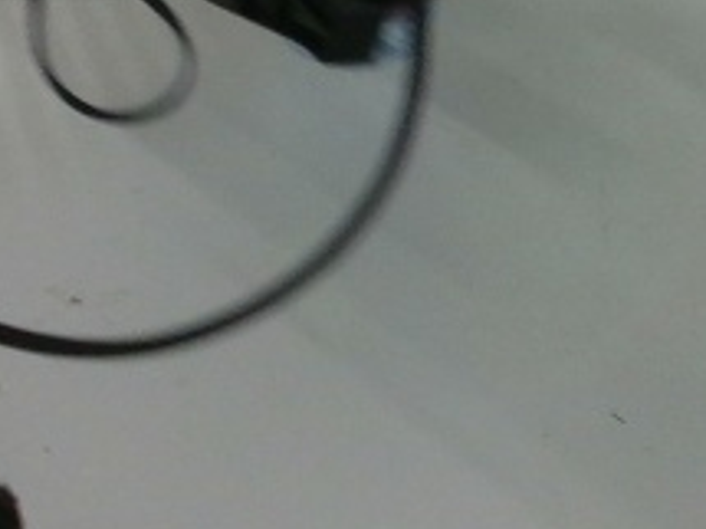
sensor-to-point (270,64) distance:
24 inches
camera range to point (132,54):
24 inches
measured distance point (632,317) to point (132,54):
9 inches
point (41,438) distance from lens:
19 inches
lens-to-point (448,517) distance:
18 inches
